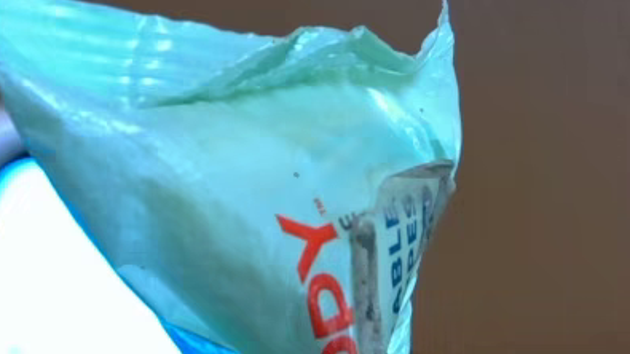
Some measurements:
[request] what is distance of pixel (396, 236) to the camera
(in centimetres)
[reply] 8.9 cm.
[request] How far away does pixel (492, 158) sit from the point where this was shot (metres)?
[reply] 0.224 m or so.
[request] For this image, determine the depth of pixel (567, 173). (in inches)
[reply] Somewhere near 9.0 in.
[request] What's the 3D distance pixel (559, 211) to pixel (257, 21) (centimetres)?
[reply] Around 16.8 cm.
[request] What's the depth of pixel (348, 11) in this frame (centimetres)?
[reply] About 17.4 cm from the camera.
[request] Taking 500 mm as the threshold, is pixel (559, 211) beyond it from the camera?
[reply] no
